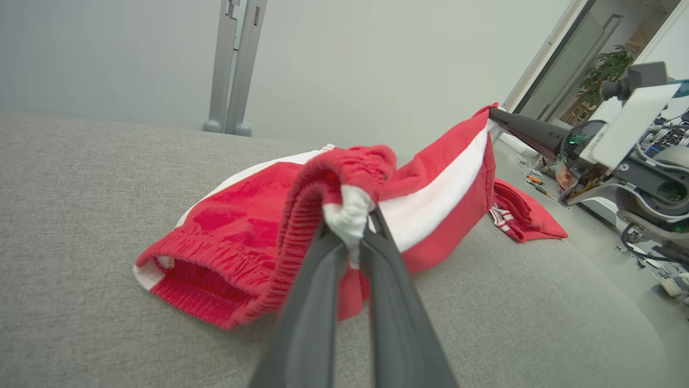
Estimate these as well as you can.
Report the depth value at pixel x=547, y=133. Answer in centimetres. Digits only. 23.9
What's the as-the-crow-flies distance from pixel x=236, y=214 to pixel x=526, y=77? Answer in centimetres. Digits only. 115.1
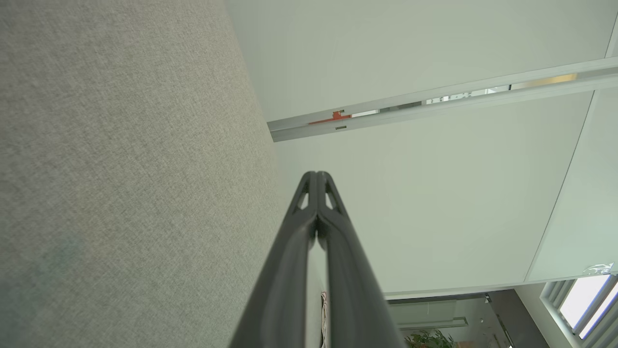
Report the depth value at pixel x=185, y=59. Answer in centimetres. Digits only. 23.1
What's the as-the-crow-flies distance from pixel x=425, y=18 to pixel x=185, y=59? Answer in centimetres. Digits only. 60.5
